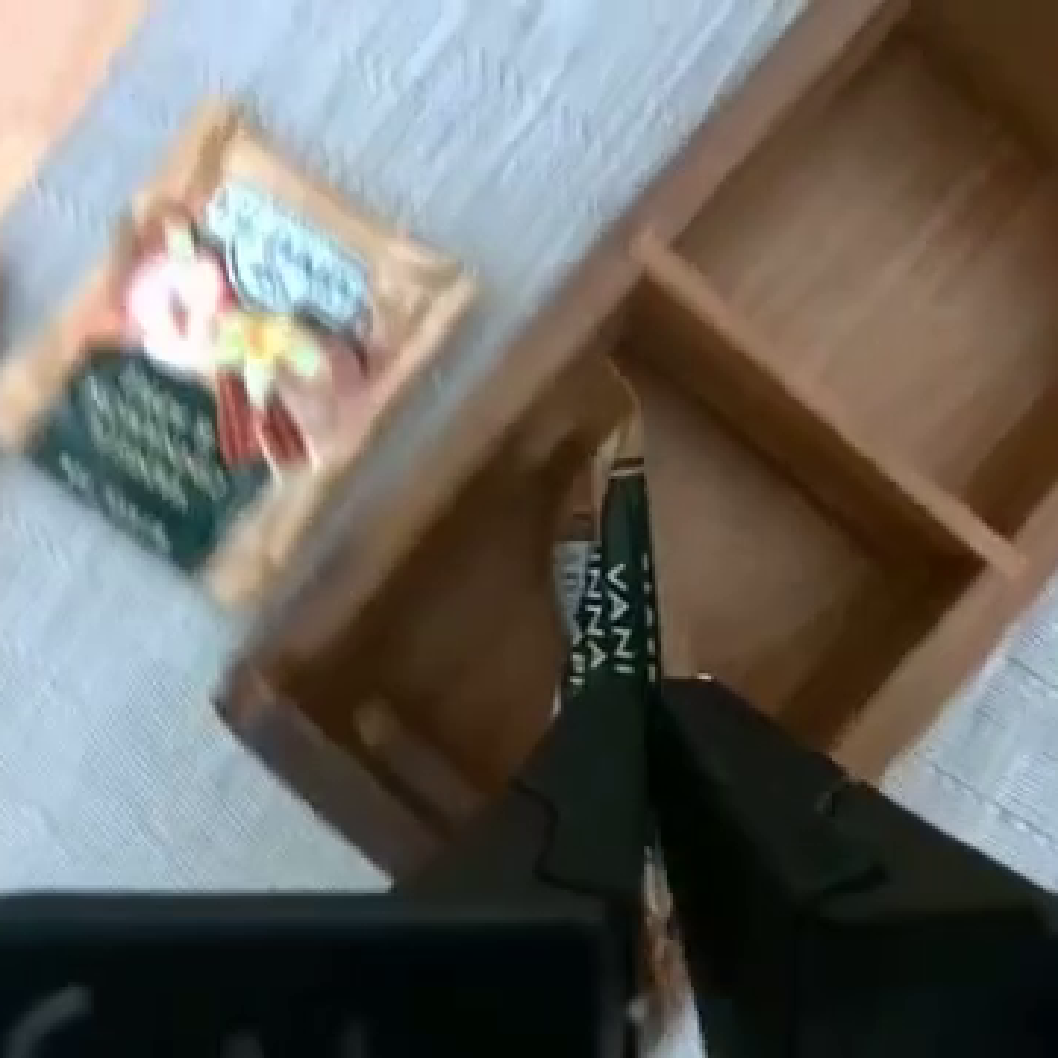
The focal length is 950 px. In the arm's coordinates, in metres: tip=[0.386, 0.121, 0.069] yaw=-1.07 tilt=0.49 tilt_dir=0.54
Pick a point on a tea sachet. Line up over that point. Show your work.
Tea sachet: at (609, 592)
Going straight down, the gripper lands at: (622, 677)
Error right in the picture: about -0.004 m
Error up in the picture: about 0.011 m
Picture right, in the arm's axes = (cos(yaw), sin(yaw)) = (cos(-1.07), sin(-1.07)) = (0.480, -0.877)
Picture up, in the arm's axes = (-sin(yaw), cos(yaw)) = (0.877, 0.480)
Move = error right * picture right + error up * picture up = -0.004 * (0.480, -0.877) + 0.011 * (0.877, 0.480) = (0.008, 0.009) m
Target = tip + move = (0.386, 0.121) + (0.008, 0.009) = (0.394, 0.130) m
Length of the move = sqrt(0.008^2 + 0.009^2) = 0.012 m
Lined up before the move (within 0.02 m)? 0.012 < 0.02, so yes
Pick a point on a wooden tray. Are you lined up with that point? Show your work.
Wooden tray: at (947, 530)
Going straight down, the gripper lands at: (622, 677)
Error right in the picture: about 0.045 m
Error up in the picture: about 0.022 m
Picture right, in the arm's axes = (cos(yaw), sin(yaw)) = (cos(-1.07), sin(-1.07)) = (0.480, -0.877)
Picture up, in the arm's axes = (-sin(yaw), cos(yaw)) = (0.877, 0.480)
Move = error right * picture right + error up * picture up = 0.045 * (0.480, -0.877) + 0.022 * (0.877, 0.480) = (0.041, -0.029) m
Target = tip + move = (0.386, 0.121) + (0.041, -0.029) = (0.427, 0.092) m
Length of the move = sqrt(0.041^2 + (-0.029)^2) = 0.050 m
Lined up (within 0.02 m)? 0.050 >= 0.02, so no
